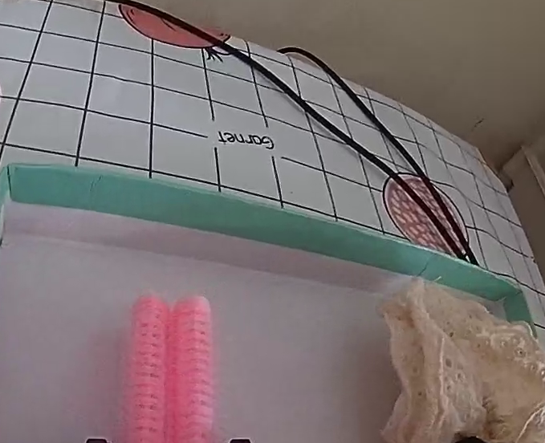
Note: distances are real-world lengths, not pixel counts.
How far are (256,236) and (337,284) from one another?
4.4 centimetres

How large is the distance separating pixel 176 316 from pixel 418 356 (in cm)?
8.1

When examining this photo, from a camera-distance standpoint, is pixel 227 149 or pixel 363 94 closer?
pixel 227 149

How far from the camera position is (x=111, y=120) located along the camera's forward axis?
0.651 feet

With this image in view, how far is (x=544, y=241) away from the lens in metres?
0.40

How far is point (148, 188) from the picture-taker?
0.474ft

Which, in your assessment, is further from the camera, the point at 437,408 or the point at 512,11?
the point at 512,11

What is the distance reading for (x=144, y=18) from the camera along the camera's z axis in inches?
10.42

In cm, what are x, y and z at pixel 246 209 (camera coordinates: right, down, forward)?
(-0.8, -0.4, 15.9)

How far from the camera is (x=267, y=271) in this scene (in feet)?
0.59

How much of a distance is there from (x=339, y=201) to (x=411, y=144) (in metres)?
0.11

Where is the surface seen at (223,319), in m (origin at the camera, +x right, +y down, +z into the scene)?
(-0.016, 0.032, 0.158)

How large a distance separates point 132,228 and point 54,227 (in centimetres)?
2.4

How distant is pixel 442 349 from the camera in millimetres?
153

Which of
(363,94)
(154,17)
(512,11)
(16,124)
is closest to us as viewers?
(16,124)

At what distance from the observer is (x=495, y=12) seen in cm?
36.1

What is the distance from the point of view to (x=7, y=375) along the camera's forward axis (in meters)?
0.11

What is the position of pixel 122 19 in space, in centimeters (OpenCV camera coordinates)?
(-7.6, -11.7, 25.3)

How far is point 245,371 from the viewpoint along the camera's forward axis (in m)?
0.15

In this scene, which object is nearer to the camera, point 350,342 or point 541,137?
point 350,342

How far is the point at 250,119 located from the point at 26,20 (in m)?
0.13

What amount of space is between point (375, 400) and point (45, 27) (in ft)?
0.75

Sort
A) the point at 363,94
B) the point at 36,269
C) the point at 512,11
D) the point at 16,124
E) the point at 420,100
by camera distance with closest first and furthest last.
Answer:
1. the point at 36,269
2. the point at 16,124
3. the point at 363,94
4. the point at 512,11
5. the point at 420,100
